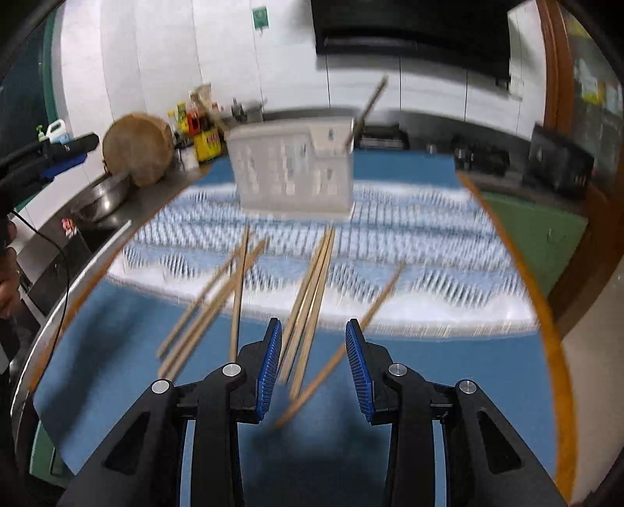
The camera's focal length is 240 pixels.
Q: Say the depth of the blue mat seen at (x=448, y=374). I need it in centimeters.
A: 17.8 centimeters
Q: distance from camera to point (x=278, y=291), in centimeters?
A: 27.4 centimeters
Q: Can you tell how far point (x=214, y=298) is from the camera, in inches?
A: 10.6 inches
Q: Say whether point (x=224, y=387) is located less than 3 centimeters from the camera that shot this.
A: No
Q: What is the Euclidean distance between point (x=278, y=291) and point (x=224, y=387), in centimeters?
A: 20.8 centimeters
